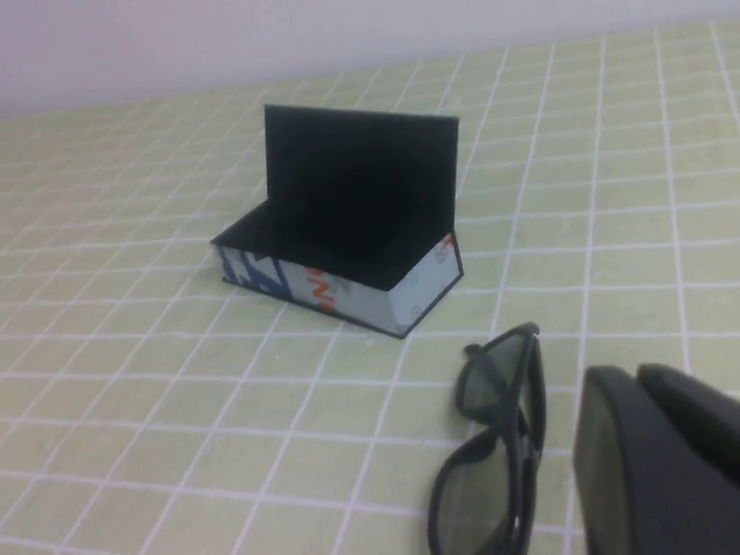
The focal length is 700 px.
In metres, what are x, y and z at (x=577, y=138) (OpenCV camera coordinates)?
(0.174, -0.128, 0.585)

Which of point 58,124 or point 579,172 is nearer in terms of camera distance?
point 579,172

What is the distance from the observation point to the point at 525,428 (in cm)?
34.3

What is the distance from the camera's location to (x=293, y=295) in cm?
48.0

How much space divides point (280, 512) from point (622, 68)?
1.765 ft

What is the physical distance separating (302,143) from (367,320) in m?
0.14

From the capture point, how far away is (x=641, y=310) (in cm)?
39.9

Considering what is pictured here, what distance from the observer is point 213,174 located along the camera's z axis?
72.4cm

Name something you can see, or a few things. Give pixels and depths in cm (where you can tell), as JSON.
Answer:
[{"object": "glasses", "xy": [490, 457]}, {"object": "case", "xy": [347, 227], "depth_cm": 46.9}]

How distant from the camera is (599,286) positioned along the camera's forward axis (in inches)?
16.70

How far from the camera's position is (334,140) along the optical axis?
0.47 m

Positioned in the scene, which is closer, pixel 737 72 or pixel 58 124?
pixel 737 72

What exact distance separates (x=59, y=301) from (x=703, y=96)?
1.845ft

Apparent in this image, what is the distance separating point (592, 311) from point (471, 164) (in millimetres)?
229

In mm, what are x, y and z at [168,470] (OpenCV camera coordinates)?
(-110, 98, 389)

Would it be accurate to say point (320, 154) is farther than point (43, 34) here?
No

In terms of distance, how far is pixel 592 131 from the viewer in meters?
0.59

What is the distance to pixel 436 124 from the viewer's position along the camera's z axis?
415 millimetres
